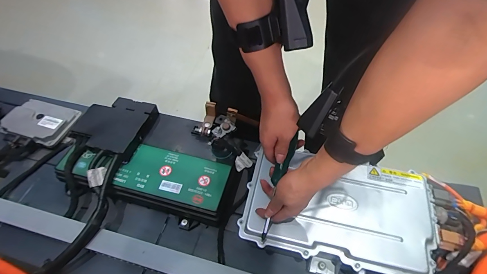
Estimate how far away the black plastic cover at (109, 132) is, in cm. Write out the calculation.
Edges: (71, 130), (158, 112)
True size ≈ 19.8 cm
Size in pixels = √((158 − 71)² + (130 − 112)²) = 89 px
Focal length ≈ 280 px
Distance = focal length × true size / size in pixels = 280 × 19.8 / 89 = 62.3 cm
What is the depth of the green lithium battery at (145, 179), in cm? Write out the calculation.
Edges: (81, 154), (232, 199)
True size ≈ 33.0 cm
Size in pixels = √((232 − 81)² + (199 − 154)²) = 158 px
Distance = focal length × true size / size in pixels = 280 × 33.0 / 158 = 58.5 cm
